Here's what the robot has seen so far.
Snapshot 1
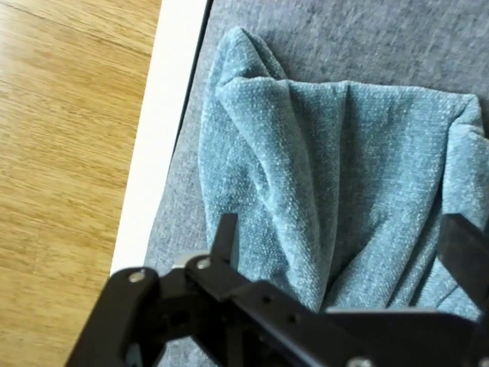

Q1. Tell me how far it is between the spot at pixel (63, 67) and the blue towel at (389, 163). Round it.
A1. 0.67 metres

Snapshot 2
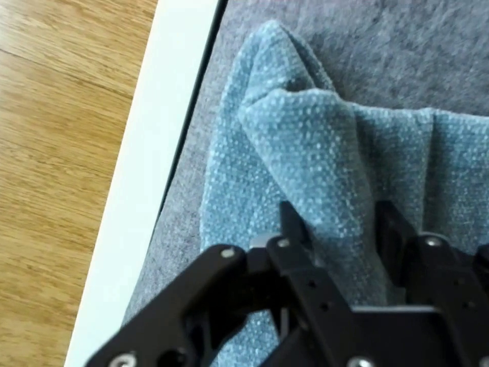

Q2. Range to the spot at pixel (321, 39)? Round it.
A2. 0.18 metres

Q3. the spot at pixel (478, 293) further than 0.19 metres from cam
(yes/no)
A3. no

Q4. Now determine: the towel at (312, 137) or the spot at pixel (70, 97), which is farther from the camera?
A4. the spot at pixel (70, 97)

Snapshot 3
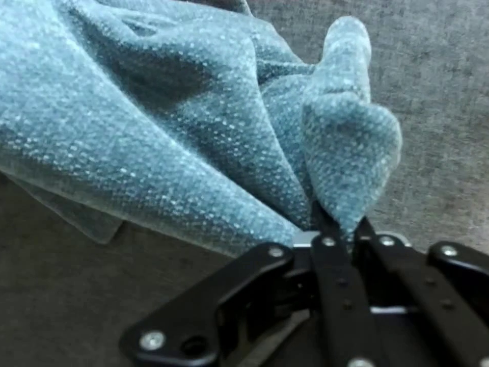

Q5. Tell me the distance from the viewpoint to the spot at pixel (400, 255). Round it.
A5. 0.12 metres

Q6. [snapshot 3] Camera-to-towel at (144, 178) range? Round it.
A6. 0.14 metres

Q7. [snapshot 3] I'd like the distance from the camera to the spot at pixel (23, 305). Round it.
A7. 0.36 metres

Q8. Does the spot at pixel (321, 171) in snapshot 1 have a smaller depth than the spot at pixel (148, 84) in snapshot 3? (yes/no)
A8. no

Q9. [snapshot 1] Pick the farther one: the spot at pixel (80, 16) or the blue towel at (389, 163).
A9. the spot at pixel (80, 16)

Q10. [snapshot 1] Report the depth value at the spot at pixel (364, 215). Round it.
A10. 0.31 metres

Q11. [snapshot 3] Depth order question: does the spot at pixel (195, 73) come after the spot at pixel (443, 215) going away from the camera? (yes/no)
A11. no

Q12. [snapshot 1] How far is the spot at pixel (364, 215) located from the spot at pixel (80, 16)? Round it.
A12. 0.65 metres

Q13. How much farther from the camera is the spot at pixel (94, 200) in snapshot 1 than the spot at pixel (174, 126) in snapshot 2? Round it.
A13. 0.55 metres

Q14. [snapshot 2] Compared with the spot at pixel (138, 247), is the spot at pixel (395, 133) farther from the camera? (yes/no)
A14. no

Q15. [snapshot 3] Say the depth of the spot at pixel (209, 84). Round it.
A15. 0.16 metres

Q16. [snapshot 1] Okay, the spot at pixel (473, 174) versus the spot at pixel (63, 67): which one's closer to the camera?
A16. the spot at pixel (473, 174)

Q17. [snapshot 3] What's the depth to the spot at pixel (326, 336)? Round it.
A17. 0.08 metres

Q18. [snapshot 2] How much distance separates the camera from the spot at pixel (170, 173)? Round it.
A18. 0.29 metres

